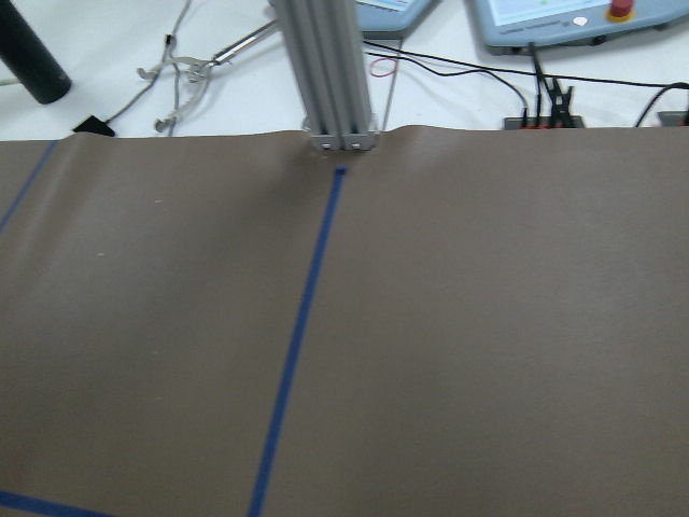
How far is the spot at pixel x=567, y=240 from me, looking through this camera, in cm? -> The range from the camera to the spot at pixel x=567, y=240 is 42.6 cm.
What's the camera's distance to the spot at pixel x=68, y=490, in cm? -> Along the camera's viewing axis, the spot at pixel x=68, y=490 is 39.9 cm out.
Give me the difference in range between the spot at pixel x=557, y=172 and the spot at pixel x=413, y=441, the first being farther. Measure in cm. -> Depth-wise, the spot at pixel x=557, y=172 exceeds the spot at pixel x=413, y=441 by 9.8 cm.
